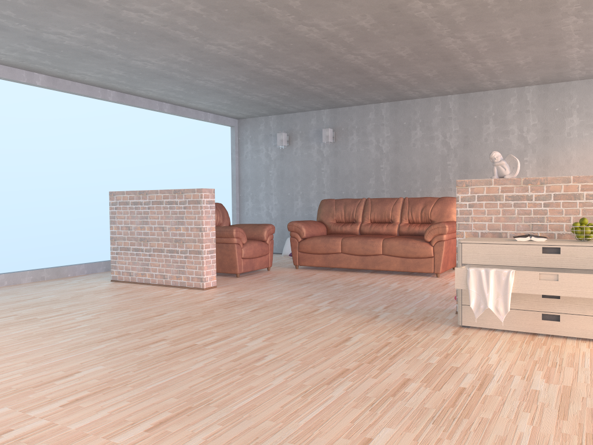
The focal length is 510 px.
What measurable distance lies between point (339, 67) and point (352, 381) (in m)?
4.32

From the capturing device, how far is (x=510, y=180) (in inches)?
151

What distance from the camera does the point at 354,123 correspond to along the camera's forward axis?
27.5 feet

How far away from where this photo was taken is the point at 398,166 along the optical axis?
8.02 m

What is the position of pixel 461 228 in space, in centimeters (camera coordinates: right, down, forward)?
(129, 4, 402)

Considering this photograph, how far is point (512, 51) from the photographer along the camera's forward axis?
214 inches

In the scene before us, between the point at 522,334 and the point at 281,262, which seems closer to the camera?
the point at 522,334

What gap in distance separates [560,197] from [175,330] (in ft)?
9.50

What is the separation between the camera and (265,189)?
928 centimetres

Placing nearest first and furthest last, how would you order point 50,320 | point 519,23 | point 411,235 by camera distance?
point 50,320, point 519,23, point 411,235

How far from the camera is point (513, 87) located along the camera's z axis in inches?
281

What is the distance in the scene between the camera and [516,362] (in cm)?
281

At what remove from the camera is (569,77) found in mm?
6618

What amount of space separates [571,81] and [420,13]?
11.8 ft

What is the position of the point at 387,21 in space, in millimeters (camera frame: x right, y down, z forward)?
(799, -1759, 4501)

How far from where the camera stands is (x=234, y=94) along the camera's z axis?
7390 millimetres

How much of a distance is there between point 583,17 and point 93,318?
4827 mm

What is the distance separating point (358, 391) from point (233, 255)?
3.96 meters

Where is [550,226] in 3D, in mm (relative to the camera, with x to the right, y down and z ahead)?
(1832, 27, 3705)

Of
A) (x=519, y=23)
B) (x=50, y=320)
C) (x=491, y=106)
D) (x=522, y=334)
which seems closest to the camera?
(x=522, y=334)

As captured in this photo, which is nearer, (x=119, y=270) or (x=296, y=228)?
(x=119, y=270)

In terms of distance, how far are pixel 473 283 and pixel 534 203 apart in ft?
2.96
